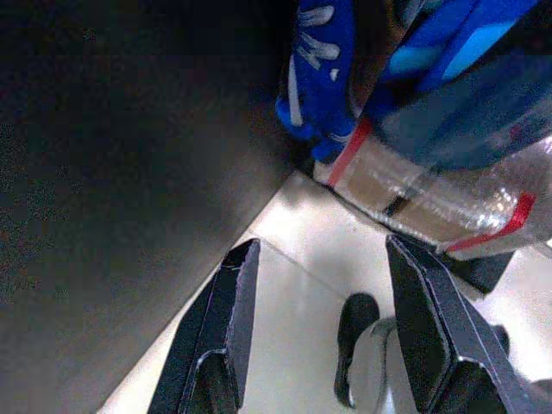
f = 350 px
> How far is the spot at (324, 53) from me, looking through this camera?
It's roughly 25.8 cm from the lens.
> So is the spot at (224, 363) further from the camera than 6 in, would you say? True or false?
false
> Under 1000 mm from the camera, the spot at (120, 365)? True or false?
true
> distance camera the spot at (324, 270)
The camera is 64.8 cm from the spot at (324, 270).
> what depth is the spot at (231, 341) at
The spot at (231, 341) sits about 7.2 cm away.
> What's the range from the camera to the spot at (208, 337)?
About 7.3 cm.
